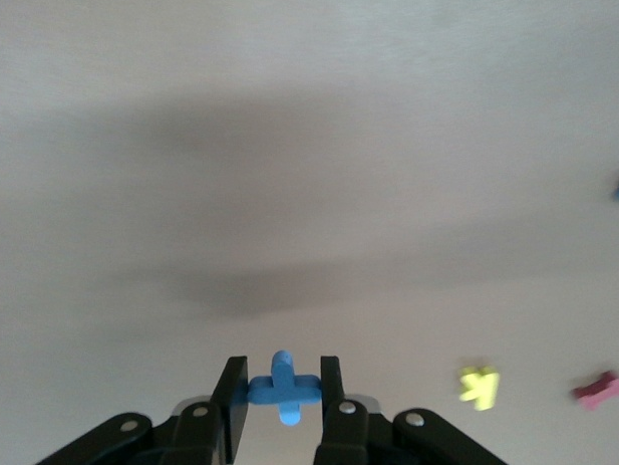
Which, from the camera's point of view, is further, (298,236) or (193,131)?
(298,236)

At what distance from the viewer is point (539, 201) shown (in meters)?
0.228

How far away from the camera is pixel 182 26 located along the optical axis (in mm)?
194

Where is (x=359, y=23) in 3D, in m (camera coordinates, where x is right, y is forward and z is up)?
(0.025, 0.193, 0.104)

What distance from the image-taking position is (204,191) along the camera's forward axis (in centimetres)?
22.6

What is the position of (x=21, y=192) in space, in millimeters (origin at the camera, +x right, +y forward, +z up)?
(-169, 226, 24)

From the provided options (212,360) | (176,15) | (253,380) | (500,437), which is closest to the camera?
(253,380)

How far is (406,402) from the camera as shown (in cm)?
28.6

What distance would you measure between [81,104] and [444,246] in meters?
0.222

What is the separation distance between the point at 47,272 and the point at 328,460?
0.773ft

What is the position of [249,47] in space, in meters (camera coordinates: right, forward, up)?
(-0.031, 0.198, 0.094)

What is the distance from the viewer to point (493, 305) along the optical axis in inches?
10.01

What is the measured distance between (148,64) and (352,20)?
0.350ft

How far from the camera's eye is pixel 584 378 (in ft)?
0.908

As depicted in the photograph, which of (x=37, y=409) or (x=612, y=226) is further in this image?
(x=37, y=409)

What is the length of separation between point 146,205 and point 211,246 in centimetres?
4.5

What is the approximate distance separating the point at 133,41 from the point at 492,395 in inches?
12.74

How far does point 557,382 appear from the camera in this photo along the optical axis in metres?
0.278

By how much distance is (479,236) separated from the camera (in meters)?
0.236

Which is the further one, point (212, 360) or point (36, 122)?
point (212, 360)

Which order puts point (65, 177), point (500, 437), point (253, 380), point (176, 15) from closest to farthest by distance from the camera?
1. point (253, 380)
2. point (176, 15)
3. point (65, 177)
4. point (500, 437)

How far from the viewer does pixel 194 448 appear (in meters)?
0.092

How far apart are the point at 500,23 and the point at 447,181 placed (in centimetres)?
8.2
